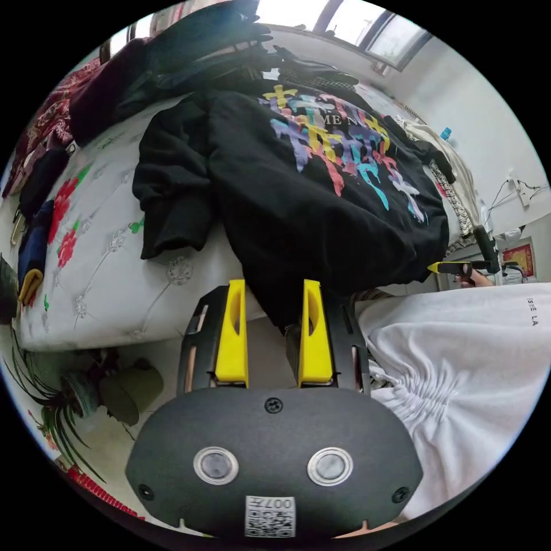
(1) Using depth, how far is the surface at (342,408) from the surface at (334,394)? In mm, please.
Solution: around 6 millimetres
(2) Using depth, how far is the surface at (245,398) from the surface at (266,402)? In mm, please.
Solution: around 7 millimetres
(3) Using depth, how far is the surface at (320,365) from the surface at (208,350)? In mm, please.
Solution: around 53 millimetres
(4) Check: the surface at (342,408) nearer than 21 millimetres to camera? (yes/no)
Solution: no
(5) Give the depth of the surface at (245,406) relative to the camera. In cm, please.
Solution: around 4.6 centimetres
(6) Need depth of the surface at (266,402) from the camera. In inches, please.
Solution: around 1.9 inches
